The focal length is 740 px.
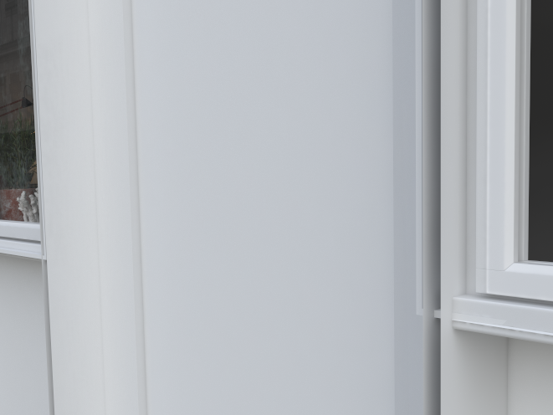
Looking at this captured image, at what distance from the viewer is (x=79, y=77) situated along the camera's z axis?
188 centimetres

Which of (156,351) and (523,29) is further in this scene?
(156,351)

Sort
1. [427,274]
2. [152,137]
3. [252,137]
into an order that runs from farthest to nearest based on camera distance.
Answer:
1. [152,137]
2. [252,137]
3. [427,274]

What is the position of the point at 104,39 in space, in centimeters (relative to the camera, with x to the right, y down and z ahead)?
(-43, -42, 185)

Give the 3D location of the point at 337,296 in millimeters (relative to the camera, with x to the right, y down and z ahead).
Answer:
(112, 165, 1368)

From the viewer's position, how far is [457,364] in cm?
103

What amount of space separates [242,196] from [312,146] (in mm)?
224

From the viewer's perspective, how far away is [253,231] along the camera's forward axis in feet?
5.00

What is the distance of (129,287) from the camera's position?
6.00 ft

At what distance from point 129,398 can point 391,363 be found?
84 cm

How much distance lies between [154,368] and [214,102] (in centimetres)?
68

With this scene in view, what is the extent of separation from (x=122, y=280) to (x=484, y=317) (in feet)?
3.58

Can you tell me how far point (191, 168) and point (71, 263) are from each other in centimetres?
45

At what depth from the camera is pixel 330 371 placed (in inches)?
54.7

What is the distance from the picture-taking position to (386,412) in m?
1.30

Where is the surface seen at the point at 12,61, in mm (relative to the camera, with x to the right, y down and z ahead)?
(-727, -401, 2034)

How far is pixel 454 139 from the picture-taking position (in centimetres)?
101

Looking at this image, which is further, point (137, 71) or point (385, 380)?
point (137, 71)

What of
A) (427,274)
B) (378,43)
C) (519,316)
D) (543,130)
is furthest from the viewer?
(543,130)

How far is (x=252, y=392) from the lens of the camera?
1.55 meters

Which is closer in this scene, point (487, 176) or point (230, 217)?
point (487, 176)

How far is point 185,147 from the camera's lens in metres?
1.68

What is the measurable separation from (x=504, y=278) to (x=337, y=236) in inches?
17.0
